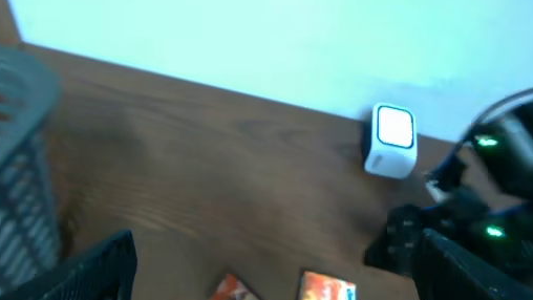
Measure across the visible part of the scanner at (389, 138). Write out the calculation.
True size ≈ 13.9 cm
Edge pixels: (389, 104), (389, 176)
Size in the image = 176 − 104 = 72 px
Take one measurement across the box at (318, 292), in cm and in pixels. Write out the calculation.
True size ≈ 7.9 cm
Edge pixels: (297, 292), (356, 292)
Size in the image = 356 − 297 = 59 px
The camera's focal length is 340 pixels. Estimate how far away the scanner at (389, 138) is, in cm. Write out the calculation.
Distance = focal length × true size / size in the image = 340 × 13.9 / 72 = 65.6 cm
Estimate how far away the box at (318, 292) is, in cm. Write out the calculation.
Distance = focal length × true size / size in the image = 340 × 7.9 / 59 = 45.5 cm
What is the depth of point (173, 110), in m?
0.67
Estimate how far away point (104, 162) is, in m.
0.56
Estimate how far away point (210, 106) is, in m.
0.70
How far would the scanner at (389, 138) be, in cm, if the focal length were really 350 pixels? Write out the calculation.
Distance = focal length × true size / size in the image = 350 × 13.9 / 72 = 67.6 cm
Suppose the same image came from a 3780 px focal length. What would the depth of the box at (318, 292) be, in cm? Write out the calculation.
Distance = focal length × true size / size in the image = 3780 × 7.9 / 59 = 506.1 cm
